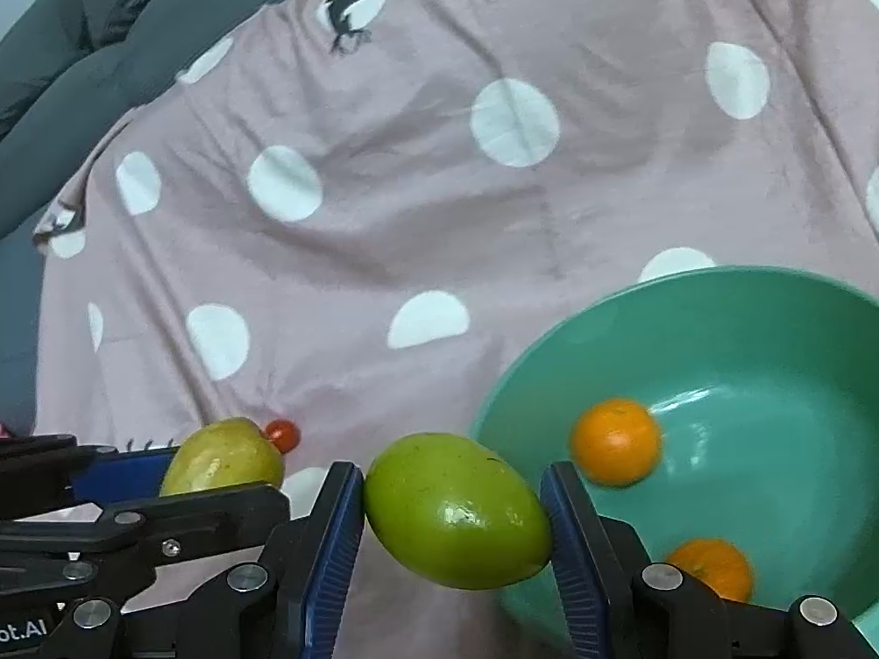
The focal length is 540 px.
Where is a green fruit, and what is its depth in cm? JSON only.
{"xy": [448, 508], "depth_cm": 10.1}
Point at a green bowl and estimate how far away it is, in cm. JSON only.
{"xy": [808, 417], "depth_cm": 23.4}
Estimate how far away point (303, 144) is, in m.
0.420
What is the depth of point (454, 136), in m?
0.402
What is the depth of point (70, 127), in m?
0.637
